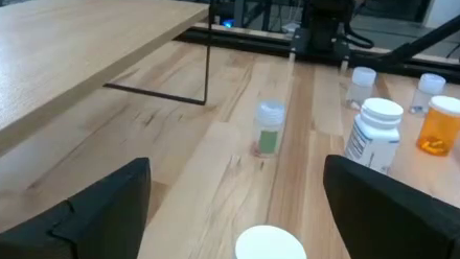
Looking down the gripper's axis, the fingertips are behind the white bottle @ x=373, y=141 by 0.223m.
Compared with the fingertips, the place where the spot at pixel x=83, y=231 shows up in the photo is lower.
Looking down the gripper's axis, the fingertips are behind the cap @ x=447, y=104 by 0.295m.
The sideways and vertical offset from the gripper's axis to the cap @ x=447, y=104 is 0.285m to the right and 0.075m down.
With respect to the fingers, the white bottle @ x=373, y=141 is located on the right.
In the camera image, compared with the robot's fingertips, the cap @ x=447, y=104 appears higher.
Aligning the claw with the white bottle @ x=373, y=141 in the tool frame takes 0.163m to the right and 0.091m down.
